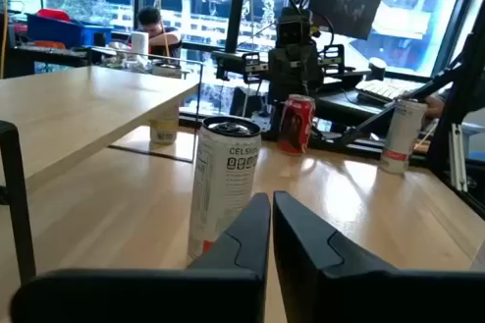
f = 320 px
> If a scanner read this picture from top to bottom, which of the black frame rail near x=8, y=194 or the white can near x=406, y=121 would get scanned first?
The white can
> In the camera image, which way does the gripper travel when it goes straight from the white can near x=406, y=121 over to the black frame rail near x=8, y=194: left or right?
Left
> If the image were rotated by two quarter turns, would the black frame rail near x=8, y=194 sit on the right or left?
Right
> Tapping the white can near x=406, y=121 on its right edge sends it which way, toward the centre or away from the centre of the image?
Toward the centre
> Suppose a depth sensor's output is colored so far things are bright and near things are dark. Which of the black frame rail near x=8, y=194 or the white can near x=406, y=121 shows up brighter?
The white can
